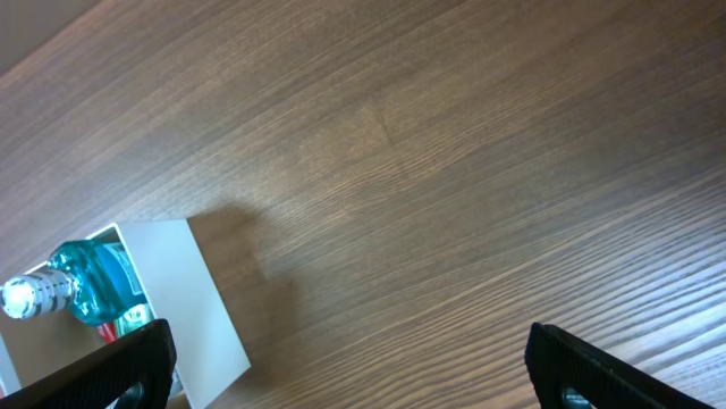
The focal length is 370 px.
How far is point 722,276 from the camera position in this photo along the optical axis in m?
0.33

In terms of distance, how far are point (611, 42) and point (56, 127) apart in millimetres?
639

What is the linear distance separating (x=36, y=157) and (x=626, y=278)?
0.69 m

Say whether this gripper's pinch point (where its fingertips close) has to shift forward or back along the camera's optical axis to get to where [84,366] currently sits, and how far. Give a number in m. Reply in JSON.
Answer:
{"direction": "back", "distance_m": 0.030}

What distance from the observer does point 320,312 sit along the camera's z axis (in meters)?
0.40

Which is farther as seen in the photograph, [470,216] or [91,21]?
[91,21]

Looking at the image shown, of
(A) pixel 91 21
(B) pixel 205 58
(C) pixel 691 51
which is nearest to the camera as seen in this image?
(C) pixel 691 51

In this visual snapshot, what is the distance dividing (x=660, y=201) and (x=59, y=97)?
0.69 meters

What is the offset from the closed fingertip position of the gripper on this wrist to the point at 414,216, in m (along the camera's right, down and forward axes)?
(0.057, -0.021, 0.287)

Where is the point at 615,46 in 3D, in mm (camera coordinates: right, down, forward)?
(245, -150, 349)

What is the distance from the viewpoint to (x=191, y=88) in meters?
0.43

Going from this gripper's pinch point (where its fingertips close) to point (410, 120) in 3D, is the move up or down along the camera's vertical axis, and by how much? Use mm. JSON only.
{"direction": "up", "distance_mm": 120}

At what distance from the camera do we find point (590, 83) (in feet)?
1.16

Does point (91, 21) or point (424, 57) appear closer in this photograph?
point (424, 57)

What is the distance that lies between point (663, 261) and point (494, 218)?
0.16m

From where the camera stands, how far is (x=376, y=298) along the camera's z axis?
0.39 meters

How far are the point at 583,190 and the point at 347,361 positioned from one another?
295 millimetres

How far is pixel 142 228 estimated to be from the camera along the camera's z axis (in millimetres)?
347

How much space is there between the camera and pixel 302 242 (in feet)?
1.32

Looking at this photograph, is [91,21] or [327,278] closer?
[327,278]

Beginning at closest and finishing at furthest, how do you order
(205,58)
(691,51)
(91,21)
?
(691,51)
(205,58)
(91,21)

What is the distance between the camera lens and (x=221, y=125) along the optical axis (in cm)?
42.1

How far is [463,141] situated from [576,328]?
0.21 metres

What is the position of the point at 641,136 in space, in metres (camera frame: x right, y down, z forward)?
(0.266, -0.063, 0.344)

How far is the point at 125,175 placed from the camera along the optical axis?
1.452 feet

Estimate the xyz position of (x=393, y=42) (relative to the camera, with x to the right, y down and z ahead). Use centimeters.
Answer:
(3.5, -16.9, 38.7)

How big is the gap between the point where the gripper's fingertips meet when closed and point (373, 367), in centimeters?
32.5
